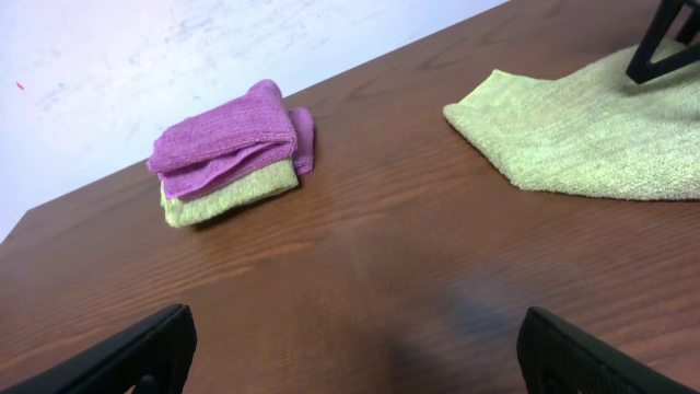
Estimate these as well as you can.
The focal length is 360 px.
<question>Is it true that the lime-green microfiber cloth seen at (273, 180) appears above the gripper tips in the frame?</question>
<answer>yes</answer>
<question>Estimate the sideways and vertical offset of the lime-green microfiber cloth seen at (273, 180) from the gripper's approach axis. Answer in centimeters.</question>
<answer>left by 8.4cm / down by 7.7cm</answer>
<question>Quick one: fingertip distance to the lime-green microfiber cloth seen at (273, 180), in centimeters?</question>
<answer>29.9cm</answer>
